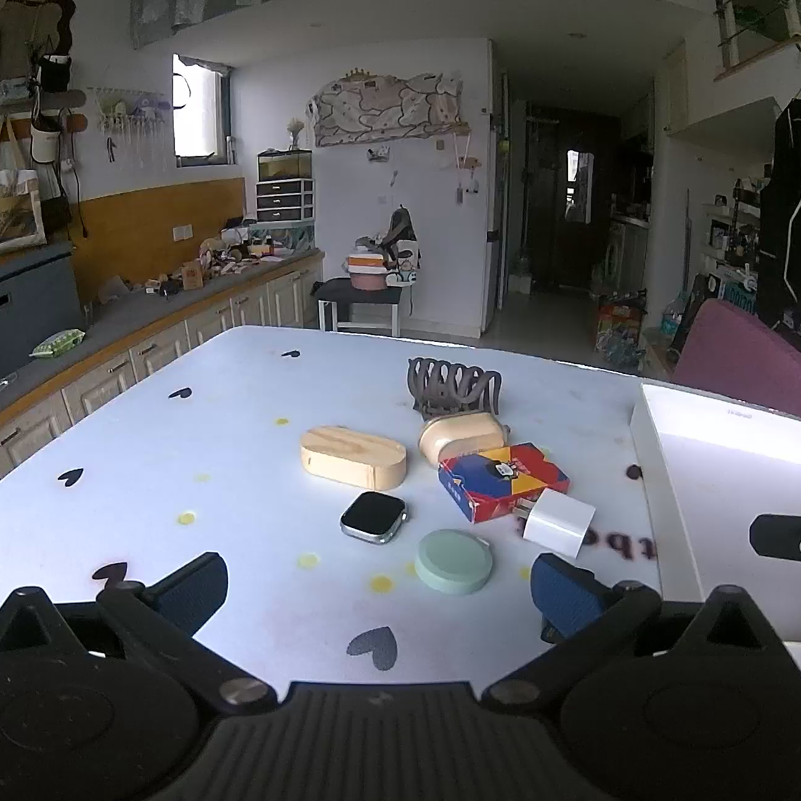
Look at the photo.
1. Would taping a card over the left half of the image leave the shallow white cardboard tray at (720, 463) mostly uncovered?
yes
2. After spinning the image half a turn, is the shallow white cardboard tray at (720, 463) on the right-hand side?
no
